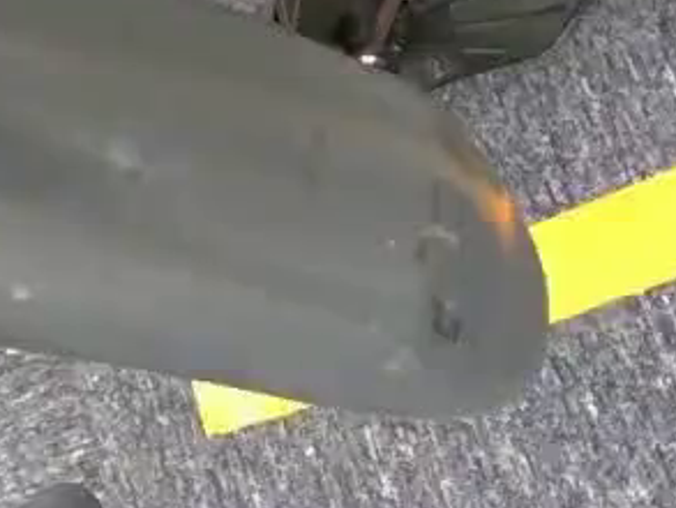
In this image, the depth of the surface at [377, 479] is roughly 62 centimeters.
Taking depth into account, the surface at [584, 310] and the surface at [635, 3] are 18 centimeters apart.
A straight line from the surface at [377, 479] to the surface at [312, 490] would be 4 centimeters long.
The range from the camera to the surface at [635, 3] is 60 centimeters.
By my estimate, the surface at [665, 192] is 58 centimeters from the camera.
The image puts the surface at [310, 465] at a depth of 64 centimeters.
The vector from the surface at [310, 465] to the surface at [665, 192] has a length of 27 centimeters.
